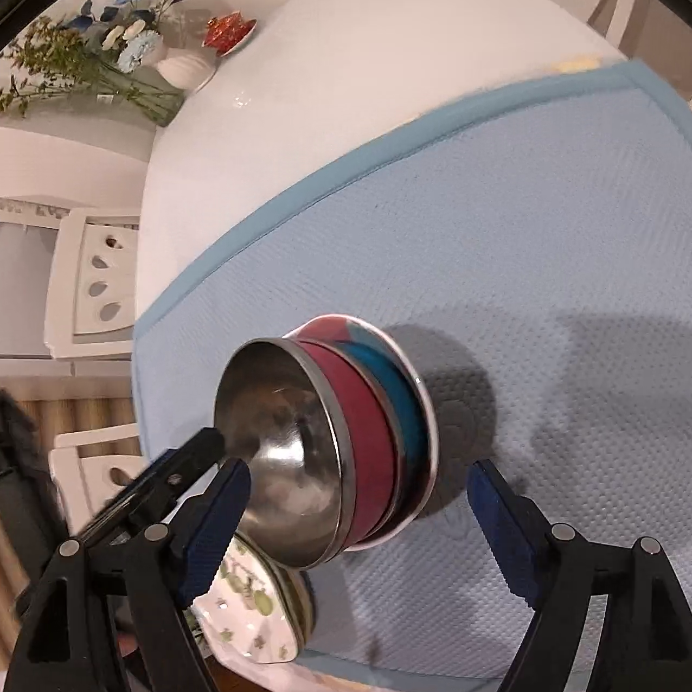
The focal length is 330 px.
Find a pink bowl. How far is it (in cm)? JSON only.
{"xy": [373, 452], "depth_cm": 12.7}
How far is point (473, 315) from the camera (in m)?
0.173
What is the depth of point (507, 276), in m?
0.163
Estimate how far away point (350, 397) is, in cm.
12.8
